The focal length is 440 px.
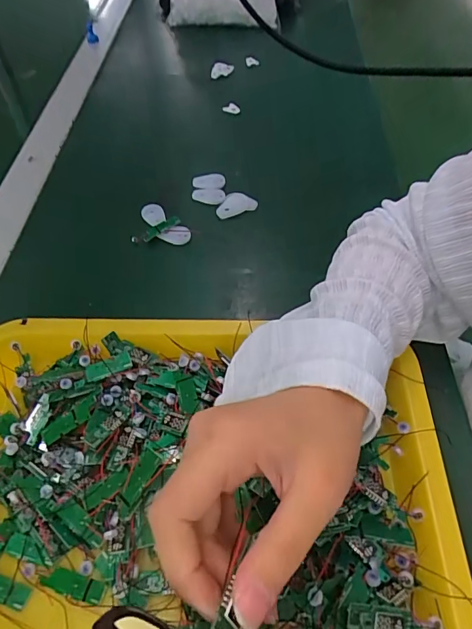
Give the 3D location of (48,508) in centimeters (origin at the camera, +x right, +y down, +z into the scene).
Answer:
(-11.8, 12.2, 27.6)

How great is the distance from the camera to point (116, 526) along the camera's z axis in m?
0.267

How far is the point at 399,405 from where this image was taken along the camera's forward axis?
0.969 feet

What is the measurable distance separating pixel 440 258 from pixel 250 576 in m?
0.222

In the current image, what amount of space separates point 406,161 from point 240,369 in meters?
0.904

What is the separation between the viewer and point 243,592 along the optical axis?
0.491ft

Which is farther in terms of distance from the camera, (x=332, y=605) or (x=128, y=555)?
(x=128, y=555)

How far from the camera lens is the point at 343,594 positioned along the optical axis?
0.744 feet

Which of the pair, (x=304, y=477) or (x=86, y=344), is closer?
(x=304, y=477)

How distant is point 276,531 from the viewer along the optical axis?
160 millimetres

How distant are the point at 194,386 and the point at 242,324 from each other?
0.207 feet

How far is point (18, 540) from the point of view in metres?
0.273

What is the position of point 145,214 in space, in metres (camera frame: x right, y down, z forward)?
(-0.096, -0.106, 0.464)

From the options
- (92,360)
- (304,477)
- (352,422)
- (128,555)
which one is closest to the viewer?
(304,477)

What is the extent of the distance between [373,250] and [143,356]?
0.181m

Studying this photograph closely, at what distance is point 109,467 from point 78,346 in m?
0.102

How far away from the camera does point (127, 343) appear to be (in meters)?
0.335

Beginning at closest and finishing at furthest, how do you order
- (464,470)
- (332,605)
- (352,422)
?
(352,422) < (332,605) < (464,470)

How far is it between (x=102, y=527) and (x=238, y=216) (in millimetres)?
311

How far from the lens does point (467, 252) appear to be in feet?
0.879

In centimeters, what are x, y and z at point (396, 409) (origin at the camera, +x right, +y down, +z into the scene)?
(10.8, 6.4, 29.5)

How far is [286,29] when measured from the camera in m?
0.755

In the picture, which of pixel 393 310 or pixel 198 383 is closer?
pixel 393 310
